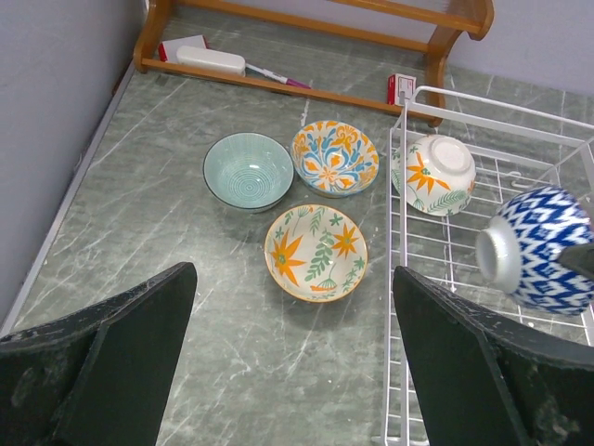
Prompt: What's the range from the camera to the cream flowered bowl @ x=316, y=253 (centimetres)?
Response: 46.7 centimetres

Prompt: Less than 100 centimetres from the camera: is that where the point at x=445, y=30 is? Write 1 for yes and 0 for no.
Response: 1

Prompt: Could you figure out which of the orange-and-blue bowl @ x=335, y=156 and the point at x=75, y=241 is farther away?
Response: the orange-and-blue bowl @ x=335, y=156

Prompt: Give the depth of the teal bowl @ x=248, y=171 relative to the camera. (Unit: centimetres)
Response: 48.0 centimetres

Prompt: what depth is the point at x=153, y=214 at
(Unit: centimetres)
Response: 46.9 centimetres

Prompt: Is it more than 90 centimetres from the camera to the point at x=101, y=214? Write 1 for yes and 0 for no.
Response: 0

